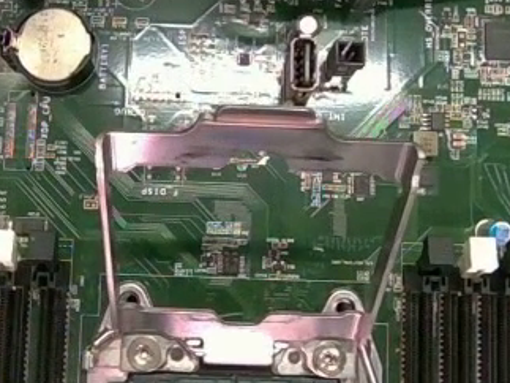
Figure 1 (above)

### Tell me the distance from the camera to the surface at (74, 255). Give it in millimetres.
160

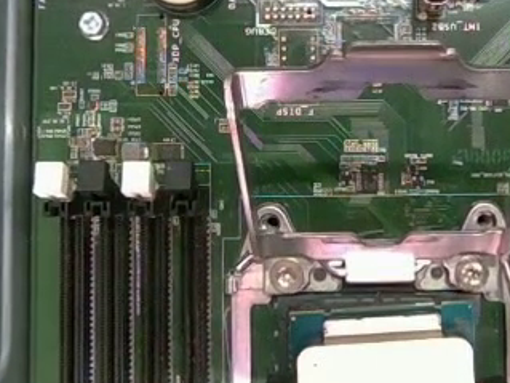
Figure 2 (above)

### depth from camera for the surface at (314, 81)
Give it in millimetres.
114

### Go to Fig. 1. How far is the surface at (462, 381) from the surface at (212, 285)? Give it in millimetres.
68

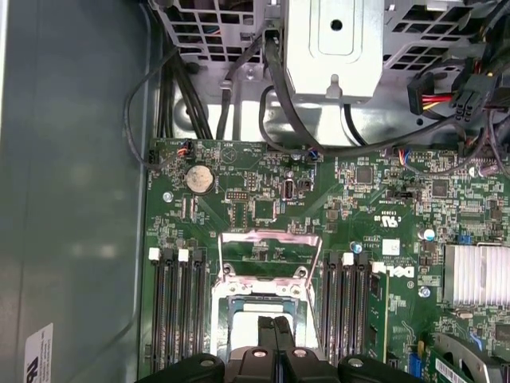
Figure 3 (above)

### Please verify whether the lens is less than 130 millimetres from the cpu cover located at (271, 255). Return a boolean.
False

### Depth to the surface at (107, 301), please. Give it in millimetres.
184

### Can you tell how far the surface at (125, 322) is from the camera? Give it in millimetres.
214

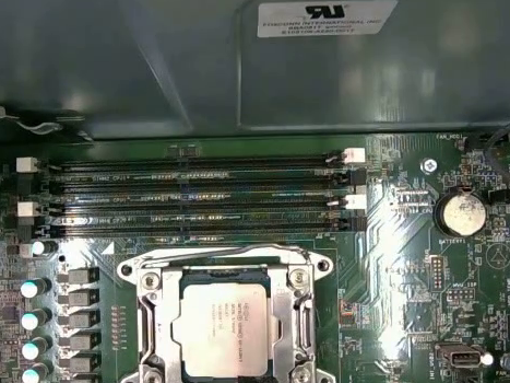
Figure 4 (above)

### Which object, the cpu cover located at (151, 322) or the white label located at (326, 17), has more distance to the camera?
cpu cover

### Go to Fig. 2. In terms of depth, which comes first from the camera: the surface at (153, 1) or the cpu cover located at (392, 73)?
cpu cover located at (392, 73)

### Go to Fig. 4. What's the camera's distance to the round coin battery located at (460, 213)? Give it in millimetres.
206

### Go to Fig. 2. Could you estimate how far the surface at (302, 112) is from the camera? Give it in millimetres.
165

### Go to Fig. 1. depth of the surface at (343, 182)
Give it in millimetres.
169

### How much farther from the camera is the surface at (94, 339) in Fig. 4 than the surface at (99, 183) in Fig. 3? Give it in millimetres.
28

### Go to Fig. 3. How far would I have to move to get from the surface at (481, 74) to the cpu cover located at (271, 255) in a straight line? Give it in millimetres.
166

